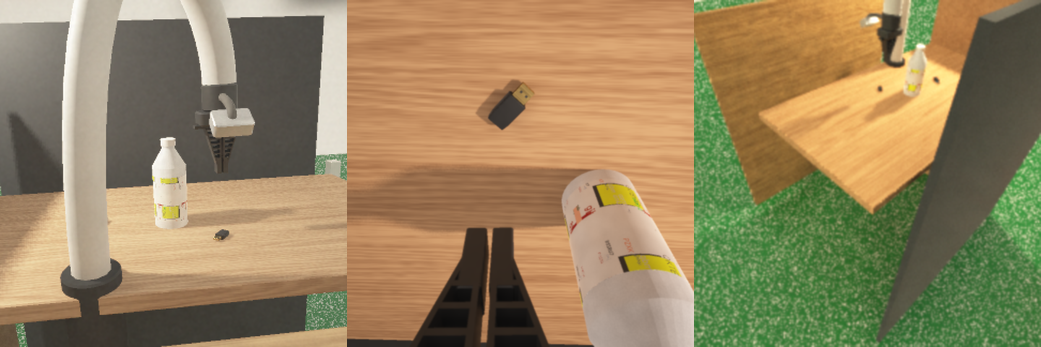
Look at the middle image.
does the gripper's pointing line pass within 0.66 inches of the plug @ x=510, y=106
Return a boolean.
false
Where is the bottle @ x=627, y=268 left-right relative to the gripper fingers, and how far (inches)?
right 3.1 inches
